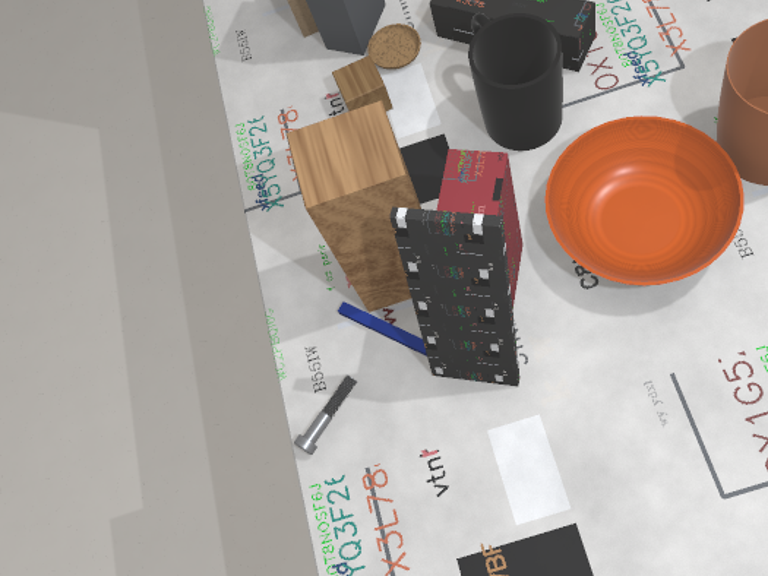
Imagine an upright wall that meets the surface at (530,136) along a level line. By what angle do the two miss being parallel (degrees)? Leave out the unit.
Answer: 2
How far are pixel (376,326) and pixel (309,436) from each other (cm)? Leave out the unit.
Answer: 11.0
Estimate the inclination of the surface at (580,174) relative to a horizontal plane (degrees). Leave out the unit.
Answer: 48
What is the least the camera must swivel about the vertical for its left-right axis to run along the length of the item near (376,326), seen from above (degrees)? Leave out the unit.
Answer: 30
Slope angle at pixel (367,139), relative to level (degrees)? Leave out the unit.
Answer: 0
